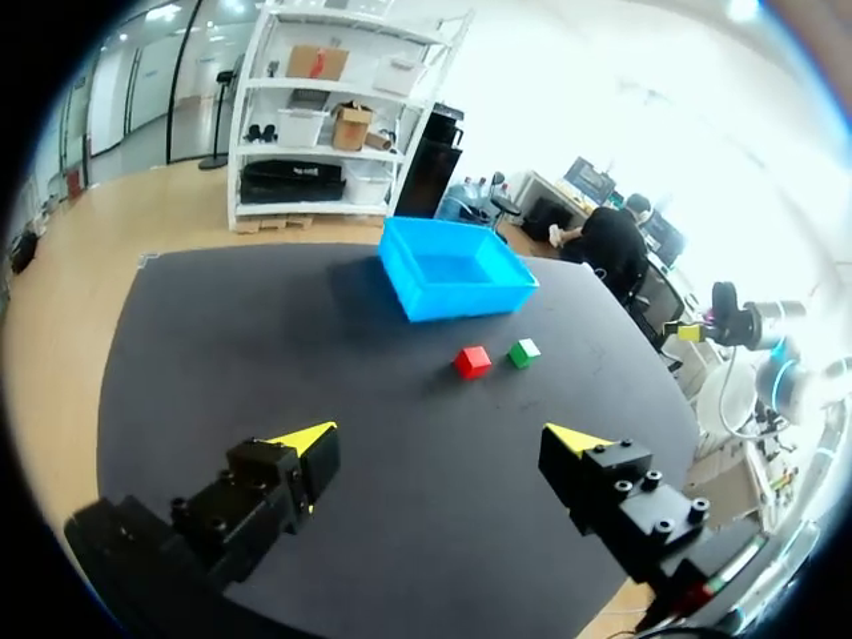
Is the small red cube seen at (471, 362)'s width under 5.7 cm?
Yes

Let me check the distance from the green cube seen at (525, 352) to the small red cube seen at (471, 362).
~9.7 cm

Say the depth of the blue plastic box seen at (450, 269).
~49.8 cm

